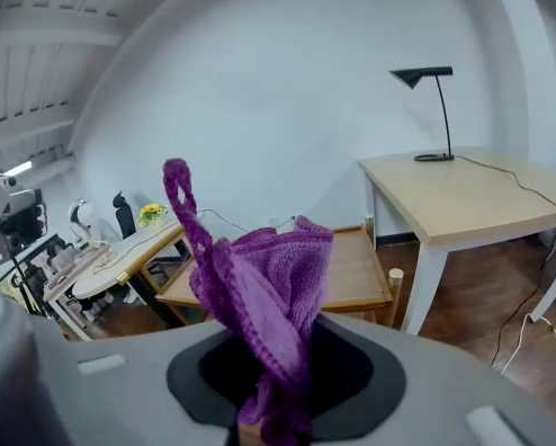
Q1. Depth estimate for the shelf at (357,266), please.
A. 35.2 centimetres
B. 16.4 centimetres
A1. A.

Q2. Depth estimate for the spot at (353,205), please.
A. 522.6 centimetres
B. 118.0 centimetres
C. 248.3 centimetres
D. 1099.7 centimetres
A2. B.

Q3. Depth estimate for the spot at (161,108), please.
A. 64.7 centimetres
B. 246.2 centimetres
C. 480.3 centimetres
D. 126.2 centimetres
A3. D.

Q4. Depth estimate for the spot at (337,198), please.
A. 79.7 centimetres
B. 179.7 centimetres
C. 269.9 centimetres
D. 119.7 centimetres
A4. D.

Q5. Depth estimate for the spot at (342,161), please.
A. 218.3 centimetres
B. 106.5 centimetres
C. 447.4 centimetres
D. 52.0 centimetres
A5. B.

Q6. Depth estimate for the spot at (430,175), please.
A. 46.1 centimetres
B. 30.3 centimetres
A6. A.

